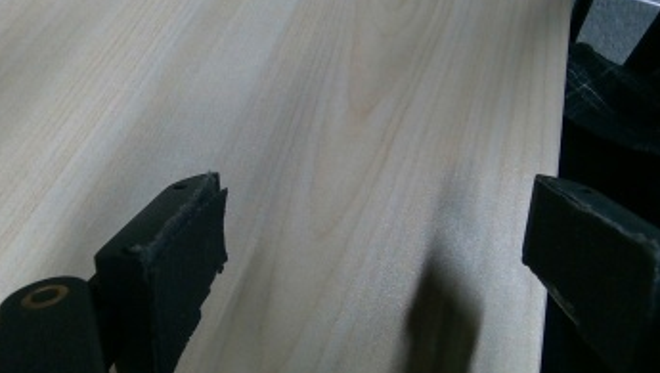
Input: Work out how far the point at (35, 98) is from the camera's viewpoint.
Options: 77.0 centimetres | 24.0 centimetres | 43.0 centimetres | 13.4 centimetres
Output: 13.4 centimetres
Input: Give me the difference in range between the point at (375, 109) and the point at (312, 351), the first being farther.
Options: 4.7 centimetres | 2.9 centimetres | 7.7 centimetres | 12.6 centimetres
Output: 2.9 centimetres
Input: Please tell me the depth of the point at (81, 169) as seen from the camera.
Options: 12.6 centimetres | 3.3 centimetres | 1.7 centimetres | 6.5 centimetres
Output: 12.6 centimetres
